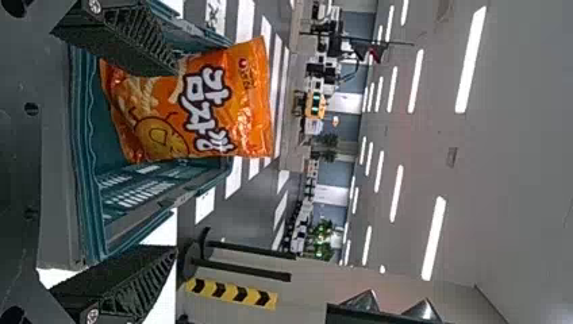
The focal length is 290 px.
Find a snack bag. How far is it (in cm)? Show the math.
Position in the image: (192, 115)
Opposite edges: (112, 118), (268, 96)
Apparent span = sqrt((268 - 112)**2 + (118 - 96)**2) = 158 px
Physical span ~ 22.0 cm
Depth = focal length * physical span / apparent span = 290 * 22.0 / 158 = 40.4 cm
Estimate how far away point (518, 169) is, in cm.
249.3
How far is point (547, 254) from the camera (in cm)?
206.5
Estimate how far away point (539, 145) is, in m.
2.28
